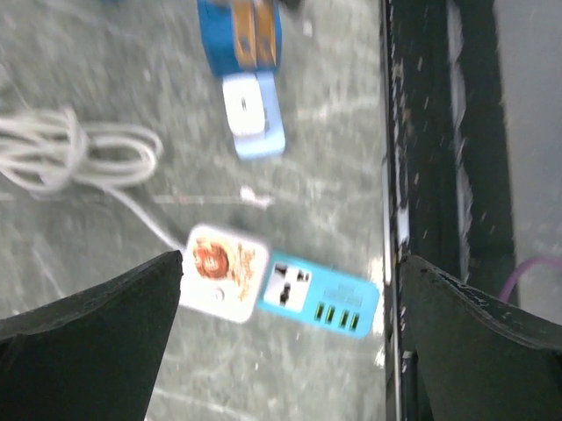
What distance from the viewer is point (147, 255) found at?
34.6 centimetres

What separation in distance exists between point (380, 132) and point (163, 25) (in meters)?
0.232

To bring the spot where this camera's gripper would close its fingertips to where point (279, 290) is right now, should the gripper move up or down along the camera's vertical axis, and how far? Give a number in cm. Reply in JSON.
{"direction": "down", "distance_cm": 4.9}

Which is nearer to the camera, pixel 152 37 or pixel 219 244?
pixel 219 244

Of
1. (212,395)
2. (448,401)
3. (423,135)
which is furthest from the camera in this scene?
(423,135)

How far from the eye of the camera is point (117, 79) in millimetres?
362

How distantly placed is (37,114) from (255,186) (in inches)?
7.85

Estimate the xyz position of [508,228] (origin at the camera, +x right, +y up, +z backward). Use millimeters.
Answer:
(224, -18, -355)

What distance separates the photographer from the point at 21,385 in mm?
67

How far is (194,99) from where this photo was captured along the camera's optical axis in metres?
0.362

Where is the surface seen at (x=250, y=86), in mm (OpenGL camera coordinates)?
(-23, 95, -293)

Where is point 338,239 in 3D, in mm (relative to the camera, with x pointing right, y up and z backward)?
(55, -27, -353)

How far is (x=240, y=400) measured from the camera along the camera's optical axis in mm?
336

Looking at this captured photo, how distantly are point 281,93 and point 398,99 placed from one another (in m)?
0.115

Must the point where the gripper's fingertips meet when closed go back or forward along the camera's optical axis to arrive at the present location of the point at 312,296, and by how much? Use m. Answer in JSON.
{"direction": "forward", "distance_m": 0.168}

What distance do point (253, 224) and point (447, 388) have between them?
0.877ft

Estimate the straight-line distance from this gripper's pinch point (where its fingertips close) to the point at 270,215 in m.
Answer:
0.205

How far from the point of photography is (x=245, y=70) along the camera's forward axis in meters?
0.318

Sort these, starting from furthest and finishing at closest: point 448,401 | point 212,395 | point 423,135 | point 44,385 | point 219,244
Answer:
1. point 423,135
2. point 212,395
3. point 219,244
4. point 448,401
5. point 44,385

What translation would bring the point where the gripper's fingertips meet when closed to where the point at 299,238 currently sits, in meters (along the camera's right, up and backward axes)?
(0.013, -0.007, -0.203)

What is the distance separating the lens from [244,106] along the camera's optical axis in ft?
0.957

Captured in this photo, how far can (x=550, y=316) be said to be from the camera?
0.348m

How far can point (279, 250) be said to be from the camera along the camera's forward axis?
35.1cm

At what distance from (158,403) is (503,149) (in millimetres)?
401

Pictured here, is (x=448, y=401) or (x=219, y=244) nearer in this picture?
(x=448, y=401)

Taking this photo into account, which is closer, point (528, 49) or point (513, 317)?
point (513, 317)

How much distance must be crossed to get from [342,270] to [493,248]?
149 mm
